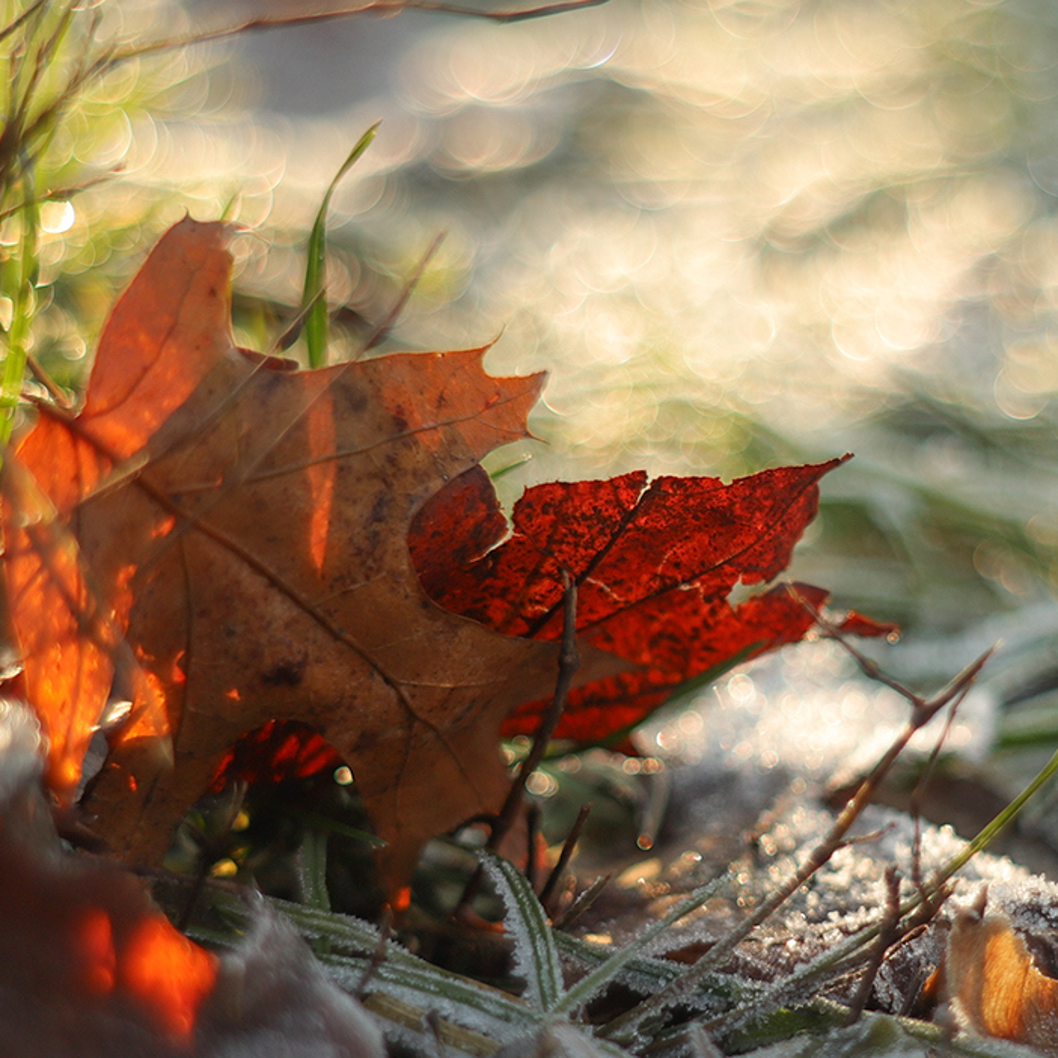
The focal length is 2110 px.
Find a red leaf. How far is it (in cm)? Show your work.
Pixel: (626, 579)
Endpoints: (422, 587), (873, 629)
Span in the image = sqrt((873 - 422)^2 + (629 - 587)^2) = 453 px
Physical span ≈ 7.1 cm
Depth = focal length * physical span / span in the image = 2110 * 7.1 / 453 = 33.1 cm
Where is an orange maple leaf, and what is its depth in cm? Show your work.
Pixel: (255, 564)
Endpoints: (113, 311), (416, 855)
Span in the image = sqrt((416 - 113)^2 + (855 - 311)^2) = 623 px
Physical span ≈ 9.3 cm
Depth = focal length * physical span / span in the image = 2110 * 9.3 / 623 = 31.5 cm
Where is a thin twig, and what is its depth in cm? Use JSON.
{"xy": [363, 9], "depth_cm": 32.3}
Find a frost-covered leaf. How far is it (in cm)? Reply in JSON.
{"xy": [104, 1002], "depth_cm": 27.0}
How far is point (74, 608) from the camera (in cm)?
30.2
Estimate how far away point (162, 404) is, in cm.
31.2
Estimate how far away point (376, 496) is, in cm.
32.1
